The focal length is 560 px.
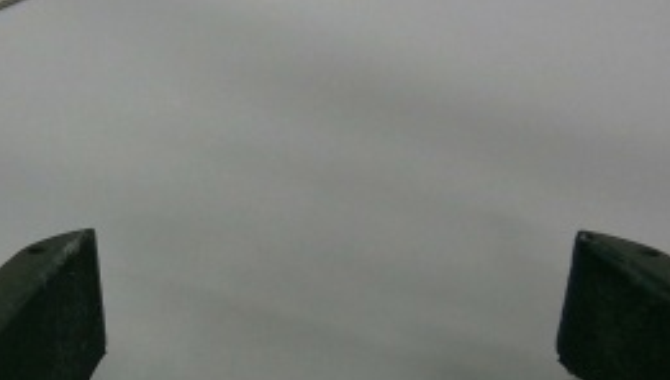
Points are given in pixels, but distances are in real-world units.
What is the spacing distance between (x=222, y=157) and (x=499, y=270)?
0.236 ft

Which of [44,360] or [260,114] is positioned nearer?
[44,360]

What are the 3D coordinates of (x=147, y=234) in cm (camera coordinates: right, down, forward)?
(-4.4, 1.1, 12.7)

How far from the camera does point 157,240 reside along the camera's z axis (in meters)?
0.127

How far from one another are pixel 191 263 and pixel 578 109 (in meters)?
0.111

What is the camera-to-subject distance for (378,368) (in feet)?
0.381

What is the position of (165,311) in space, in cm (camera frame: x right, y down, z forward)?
(-3.7, 2.7, 11.8)

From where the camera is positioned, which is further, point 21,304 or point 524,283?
point 524,283

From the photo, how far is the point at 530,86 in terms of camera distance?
162 millimetres

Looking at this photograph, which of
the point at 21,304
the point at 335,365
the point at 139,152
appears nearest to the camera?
the point at 21,304

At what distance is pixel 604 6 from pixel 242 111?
0.118 meters

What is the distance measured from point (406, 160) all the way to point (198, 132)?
54 millimetres

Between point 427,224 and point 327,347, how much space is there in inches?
1.53

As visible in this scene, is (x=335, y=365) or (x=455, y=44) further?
(x=455, y=44)

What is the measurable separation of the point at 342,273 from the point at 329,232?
11 millimetres

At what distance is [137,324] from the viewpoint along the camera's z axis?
11.6 centimetres

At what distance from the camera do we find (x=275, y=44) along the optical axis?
0.163 meters

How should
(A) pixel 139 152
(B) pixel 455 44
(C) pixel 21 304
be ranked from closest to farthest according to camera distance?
(C) pixel 21 304, (A) pixel 139 152, (B) pixel 455 44

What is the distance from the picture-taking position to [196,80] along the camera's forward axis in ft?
0.503

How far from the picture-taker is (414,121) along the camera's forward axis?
0.152m

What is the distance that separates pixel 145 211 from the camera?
0.130m

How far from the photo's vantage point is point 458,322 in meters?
0.123

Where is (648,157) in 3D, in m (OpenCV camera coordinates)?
(0.080, -0.008, 0.152)
